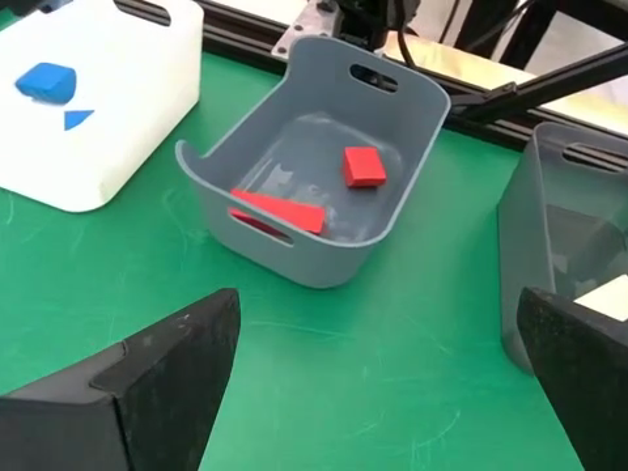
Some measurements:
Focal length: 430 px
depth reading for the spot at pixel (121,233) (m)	0.317
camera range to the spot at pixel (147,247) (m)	0.313
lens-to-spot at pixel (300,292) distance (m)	0.307
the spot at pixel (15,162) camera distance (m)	0.286
